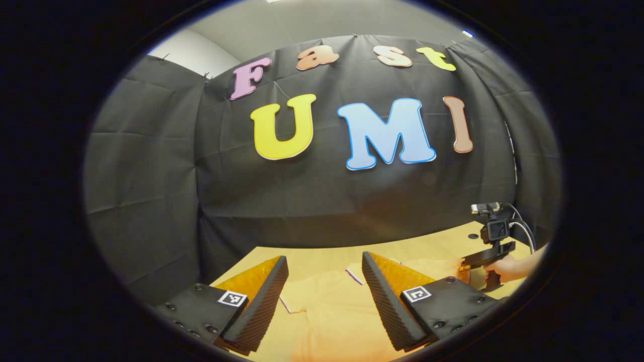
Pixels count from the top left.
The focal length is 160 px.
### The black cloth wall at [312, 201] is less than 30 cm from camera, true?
No.

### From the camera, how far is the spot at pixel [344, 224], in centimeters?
69 cm.

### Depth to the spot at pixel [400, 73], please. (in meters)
0.57 m.

